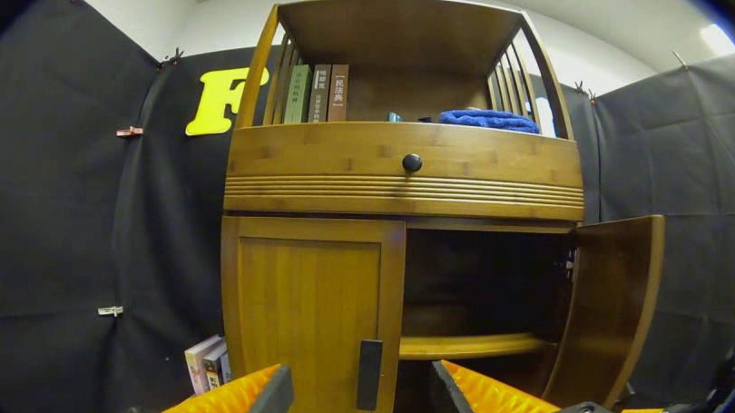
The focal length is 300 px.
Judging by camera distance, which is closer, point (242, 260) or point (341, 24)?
point (242, 260)

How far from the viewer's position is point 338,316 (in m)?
0.39

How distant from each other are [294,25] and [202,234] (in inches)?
29.62

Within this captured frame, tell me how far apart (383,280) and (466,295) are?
424 mm

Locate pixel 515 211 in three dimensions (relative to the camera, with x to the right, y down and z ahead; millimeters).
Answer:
(207, 5, 368)

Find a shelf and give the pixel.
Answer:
(471, 345)

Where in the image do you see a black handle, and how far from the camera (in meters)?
[369, 361], 0.341 meters

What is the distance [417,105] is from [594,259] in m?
0.68

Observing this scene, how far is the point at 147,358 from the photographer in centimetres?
71.9

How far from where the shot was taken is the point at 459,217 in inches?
15.04

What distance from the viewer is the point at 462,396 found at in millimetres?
96

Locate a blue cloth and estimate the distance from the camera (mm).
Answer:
[489,119], 477 mm

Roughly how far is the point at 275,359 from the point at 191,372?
34.7 centimetres

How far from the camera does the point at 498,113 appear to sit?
47.4 cm

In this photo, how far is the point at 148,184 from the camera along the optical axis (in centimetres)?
81.2

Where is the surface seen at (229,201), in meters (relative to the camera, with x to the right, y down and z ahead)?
(-0.211, -0.013, 0.408)

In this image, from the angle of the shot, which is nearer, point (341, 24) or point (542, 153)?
point (542, 153)

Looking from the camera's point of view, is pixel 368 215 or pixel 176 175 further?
pixel 176 175

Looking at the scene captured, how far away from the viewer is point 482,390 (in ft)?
0.32

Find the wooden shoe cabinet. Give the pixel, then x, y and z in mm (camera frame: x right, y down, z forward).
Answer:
(403, 180), at (49, -41, 392)

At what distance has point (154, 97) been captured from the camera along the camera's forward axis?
0.85 metres
